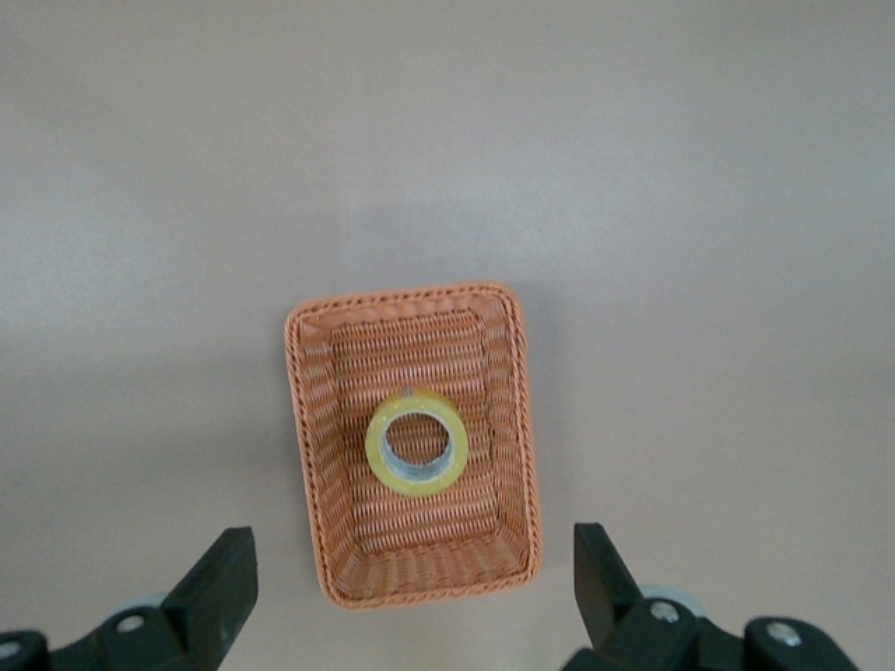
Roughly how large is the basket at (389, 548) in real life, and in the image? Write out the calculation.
Physical span ≈ 33.9 cm
Edge pixels: (400, 291), (432, 598)
Span in pixels = √((432 − 400)² + (598 − 291)²) = 309 px
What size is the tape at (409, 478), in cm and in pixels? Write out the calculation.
Physical span ≈ 11.5 cm
Edge pixels: (393, 396), (440, 490)
Span in pixels = √((440 − 393)² + (490 − 396)²) = 105 px
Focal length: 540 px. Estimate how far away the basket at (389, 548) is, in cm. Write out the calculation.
Distance from the camera = focal length × physical span / span in pixels = 540 × 33.9 / 309 = 59.2 cm
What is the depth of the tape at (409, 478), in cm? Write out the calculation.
Distance from the camera = focal length × physical span / span in pixels = 540 × 11.5 / 105 = 59.1 cm
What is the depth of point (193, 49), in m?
0.573
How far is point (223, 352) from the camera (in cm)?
61.2
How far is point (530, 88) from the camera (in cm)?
59.3
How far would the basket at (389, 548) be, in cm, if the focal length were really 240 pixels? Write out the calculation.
Distance from the camera = focal length × physical span / span in pixels = 240 × 33.9 / 309 = 26.3 cm
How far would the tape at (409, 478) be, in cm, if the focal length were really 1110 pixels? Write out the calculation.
Distance from the camera = focal length × physical span / span in pixels = 1110 × 11.5 / 105 = 121.6 cm
